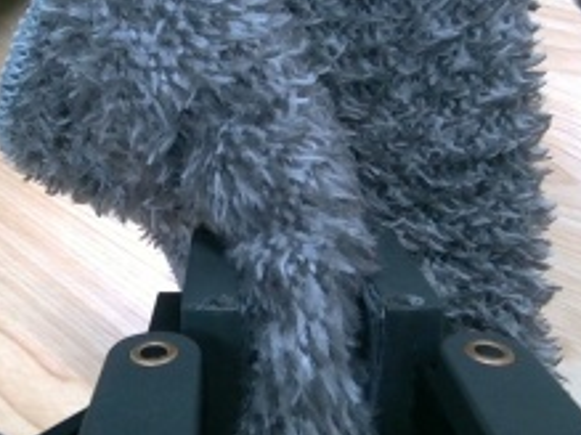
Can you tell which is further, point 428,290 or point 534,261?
point 534,261

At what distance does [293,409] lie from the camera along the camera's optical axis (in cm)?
7.7

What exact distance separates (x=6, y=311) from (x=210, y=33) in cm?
15.2

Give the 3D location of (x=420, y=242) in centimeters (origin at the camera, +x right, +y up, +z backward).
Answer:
(2.4, -0.5, -10.9)

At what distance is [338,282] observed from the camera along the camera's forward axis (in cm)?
8.2

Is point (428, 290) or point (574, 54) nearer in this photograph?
point (428, 290)

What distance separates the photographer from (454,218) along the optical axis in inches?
4.20

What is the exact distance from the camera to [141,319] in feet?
0.62

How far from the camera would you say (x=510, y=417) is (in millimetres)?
62

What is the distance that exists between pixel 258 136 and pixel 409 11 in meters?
0.04

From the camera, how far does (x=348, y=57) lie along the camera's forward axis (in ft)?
0.34

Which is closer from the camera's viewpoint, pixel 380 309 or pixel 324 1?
pixel 380 309

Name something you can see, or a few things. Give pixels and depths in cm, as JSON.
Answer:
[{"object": "cloth", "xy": [317, 176], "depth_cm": 8.4}]

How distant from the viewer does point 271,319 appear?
0.08 meters

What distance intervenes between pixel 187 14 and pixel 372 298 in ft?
0.17

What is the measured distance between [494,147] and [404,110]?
1.7 cm

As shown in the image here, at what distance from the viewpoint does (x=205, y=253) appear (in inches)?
3.43

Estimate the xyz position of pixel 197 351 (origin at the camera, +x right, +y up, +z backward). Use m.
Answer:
(-0.012, -0.017, -0.070)
